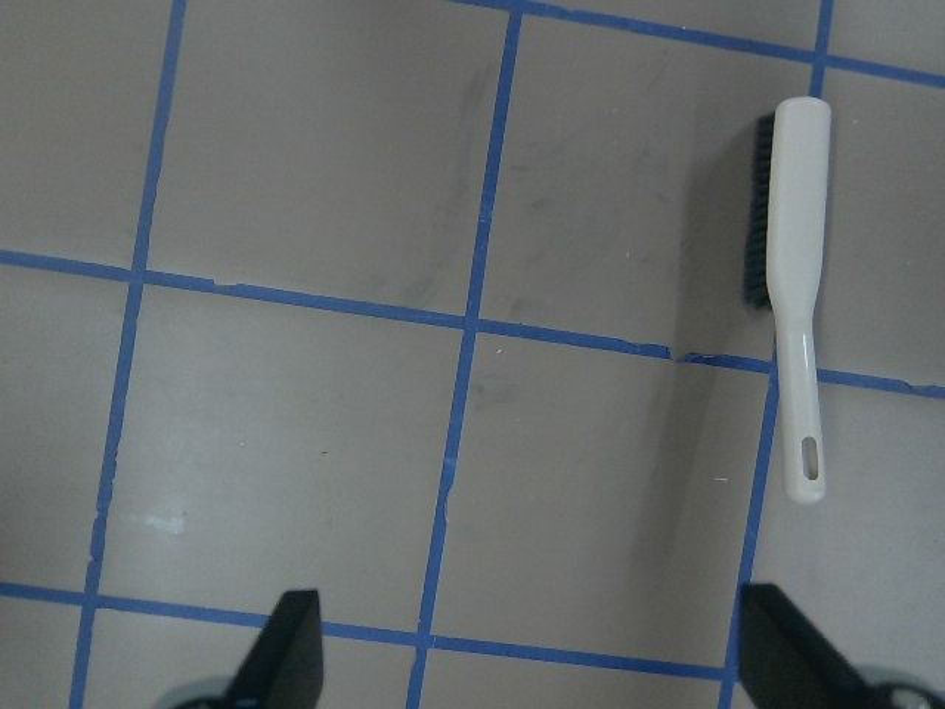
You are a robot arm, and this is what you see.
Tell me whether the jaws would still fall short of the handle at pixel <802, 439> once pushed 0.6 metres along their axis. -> No.
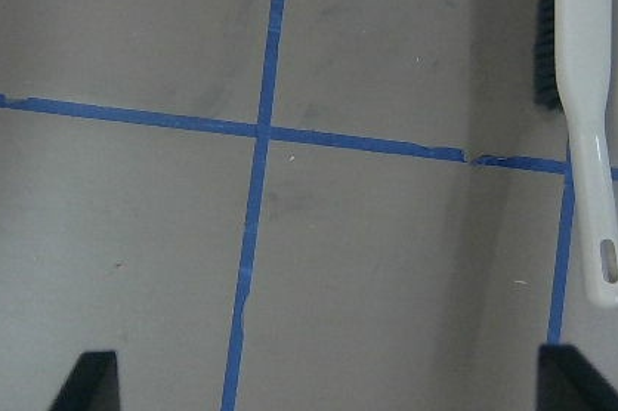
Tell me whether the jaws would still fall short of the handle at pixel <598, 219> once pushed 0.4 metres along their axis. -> No.
